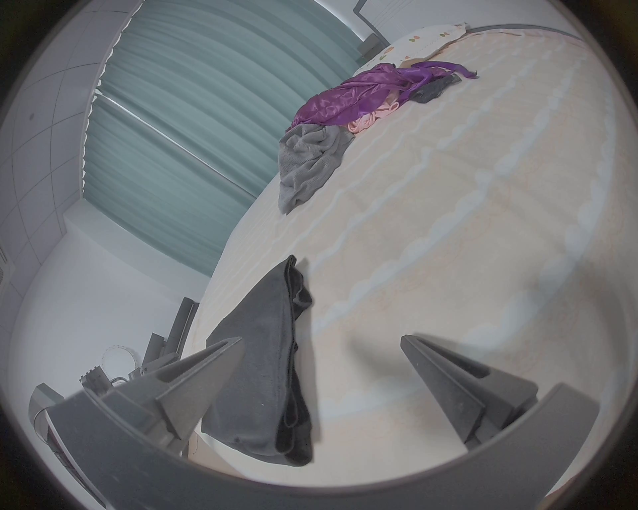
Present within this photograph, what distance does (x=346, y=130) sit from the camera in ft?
1.152

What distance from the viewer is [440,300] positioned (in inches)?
3.56

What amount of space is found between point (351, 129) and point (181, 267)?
282.5 centimetres

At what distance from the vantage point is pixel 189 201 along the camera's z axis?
1.565m

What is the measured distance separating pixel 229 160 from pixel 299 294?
5.509 feet

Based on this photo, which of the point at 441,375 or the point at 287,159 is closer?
the point at 441,375

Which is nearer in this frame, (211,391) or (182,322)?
(211,391)

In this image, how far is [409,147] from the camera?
180 mm

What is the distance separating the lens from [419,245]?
0.393 ft

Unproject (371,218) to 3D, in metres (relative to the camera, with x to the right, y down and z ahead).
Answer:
(0.056, -0.039, 0.175)

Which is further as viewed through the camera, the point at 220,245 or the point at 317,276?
the point at 220,245

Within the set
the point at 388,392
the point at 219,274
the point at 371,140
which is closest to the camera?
the point at 388,392

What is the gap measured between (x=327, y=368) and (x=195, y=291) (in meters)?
2.760

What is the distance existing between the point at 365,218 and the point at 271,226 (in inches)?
13.44

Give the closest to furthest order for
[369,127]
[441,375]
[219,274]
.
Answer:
[441,375] → [369,127] → [219,274]

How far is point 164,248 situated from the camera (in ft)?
6.404

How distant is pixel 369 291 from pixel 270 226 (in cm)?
39.9

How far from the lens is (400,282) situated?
11.8 centimetres

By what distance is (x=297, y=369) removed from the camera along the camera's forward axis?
147 mm

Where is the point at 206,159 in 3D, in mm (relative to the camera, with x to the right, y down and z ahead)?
(-1051, -893, 1307)

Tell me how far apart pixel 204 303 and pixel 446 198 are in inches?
41.32

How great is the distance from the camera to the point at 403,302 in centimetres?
10.9

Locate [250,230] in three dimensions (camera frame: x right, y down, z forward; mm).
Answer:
(-300, -110, 722)
